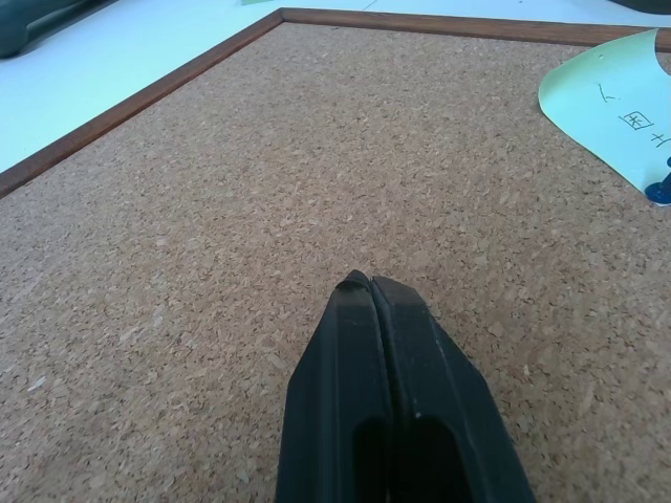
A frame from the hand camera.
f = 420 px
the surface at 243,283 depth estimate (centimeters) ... 12.0
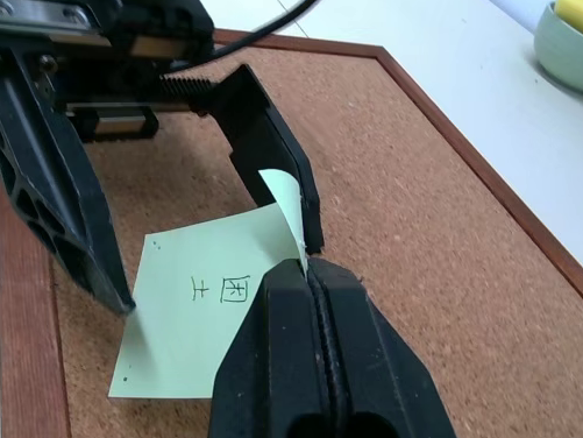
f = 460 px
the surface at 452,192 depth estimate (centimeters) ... 28.4
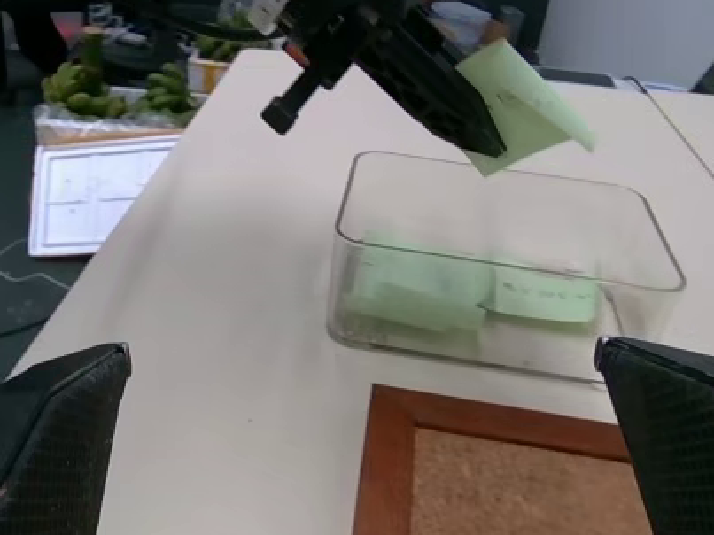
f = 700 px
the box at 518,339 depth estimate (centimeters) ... 33.6
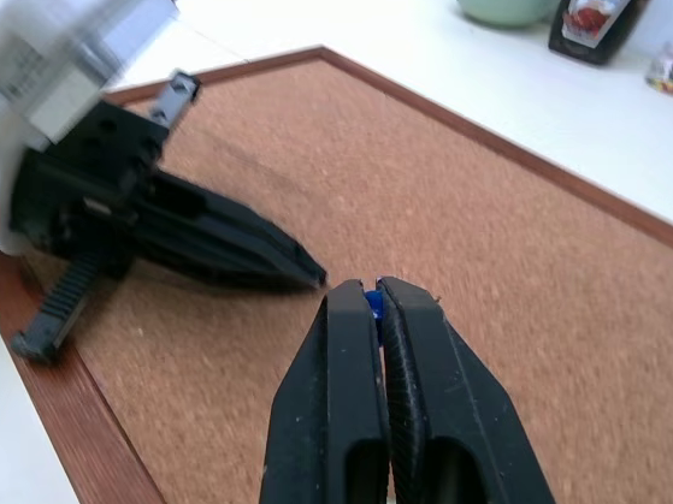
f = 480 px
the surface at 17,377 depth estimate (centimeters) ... 16.4
